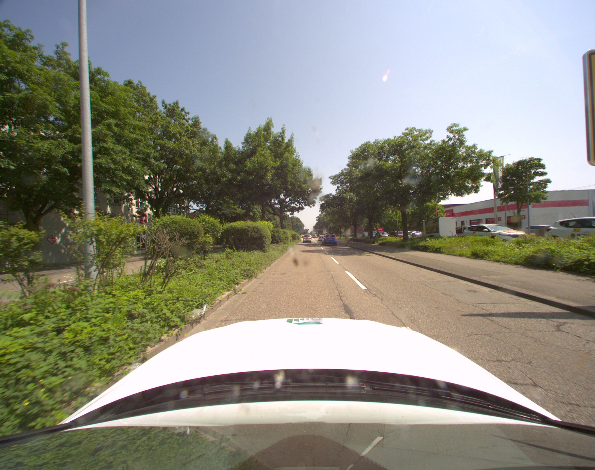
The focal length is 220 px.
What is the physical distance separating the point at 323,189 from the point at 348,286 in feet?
96.0

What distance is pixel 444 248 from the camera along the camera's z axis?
13.6 m

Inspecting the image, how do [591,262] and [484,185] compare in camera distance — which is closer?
[591,262]

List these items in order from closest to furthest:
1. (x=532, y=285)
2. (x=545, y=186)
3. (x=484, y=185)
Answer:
(x=532, y=285) < (x=484, y=185) < (x=545, y=186)

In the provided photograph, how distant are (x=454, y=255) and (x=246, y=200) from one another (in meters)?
14.9

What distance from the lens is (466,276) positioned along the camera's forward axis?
7.30 meters

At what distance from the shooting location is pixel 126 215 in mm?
30345

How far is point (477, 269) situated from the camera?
8178mm

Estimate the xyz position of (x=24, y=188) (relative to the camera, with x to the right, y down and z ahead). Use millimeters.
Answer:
(-15338, -2457, 12318)

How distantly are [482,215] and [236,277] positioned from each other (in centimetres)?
5455

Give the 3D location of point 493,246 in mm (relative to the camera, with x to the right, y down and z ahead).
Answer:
(9064, 576, 10518)

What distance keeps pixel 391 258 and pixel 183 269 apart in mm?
11457

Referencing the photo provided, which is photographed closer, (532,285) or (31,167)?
(532,285)

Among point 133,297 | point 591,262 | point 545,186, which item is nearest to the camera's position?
point 133,297

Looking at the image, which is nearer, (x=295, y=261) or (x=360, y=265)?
(x=360, y=265)

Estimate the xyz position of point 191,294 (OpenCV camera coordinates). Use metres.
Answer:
(-2.02, 1.10, 4.07)

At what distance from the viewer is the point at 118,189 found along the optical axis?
540 inches

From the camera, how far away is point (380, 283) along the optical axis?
6875mm

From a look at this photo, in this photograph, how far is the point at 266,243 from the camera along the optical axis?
13234 millimetres

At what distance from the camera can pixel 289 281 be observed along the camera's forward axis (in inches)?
285

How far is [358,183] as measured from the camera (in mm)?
19354

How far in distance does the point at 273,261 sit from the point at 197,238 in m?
4.67

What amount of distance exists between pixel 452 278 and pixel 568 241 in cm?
542
